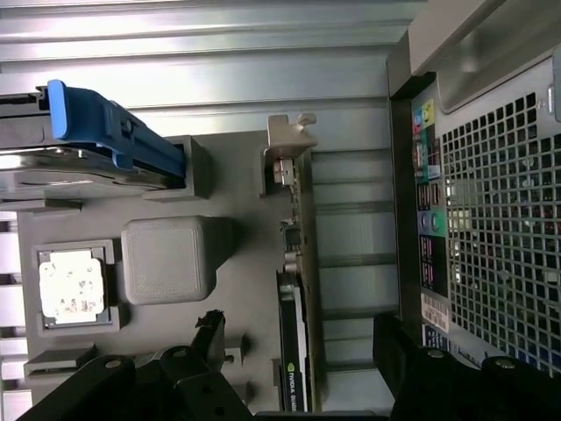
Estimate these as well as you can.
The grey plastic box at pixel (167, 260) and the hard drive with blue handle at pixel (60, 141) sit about 4.9 cm from each other.
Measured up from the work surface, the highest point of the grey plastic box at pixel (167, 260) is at 14.8 cm.
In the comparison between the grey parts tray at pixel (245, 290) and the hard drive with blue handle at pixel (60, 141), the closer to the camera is the hard drive with blue handle.
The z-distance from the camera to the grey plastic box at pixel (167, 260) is 11.4 cm.
